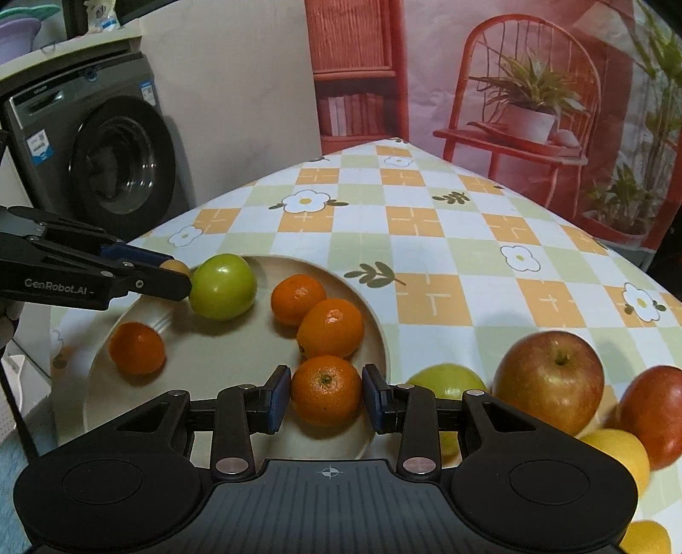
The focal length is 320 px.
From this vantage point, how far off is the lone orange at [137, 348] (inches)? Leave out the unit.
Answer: 7.0
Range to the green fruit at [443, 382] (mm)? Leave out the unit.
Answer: 137
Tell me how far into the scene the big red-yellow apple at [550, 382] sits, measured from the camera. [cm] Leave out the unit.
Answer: 11.7
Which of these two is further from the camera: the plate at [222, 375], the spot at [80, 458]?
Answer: plate at [222, 375]
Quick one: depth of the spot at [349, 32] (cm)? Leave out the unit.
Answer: 50.7
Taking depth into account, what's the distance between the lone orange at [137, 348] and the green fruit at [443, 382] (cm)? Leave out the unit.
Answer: 18.1
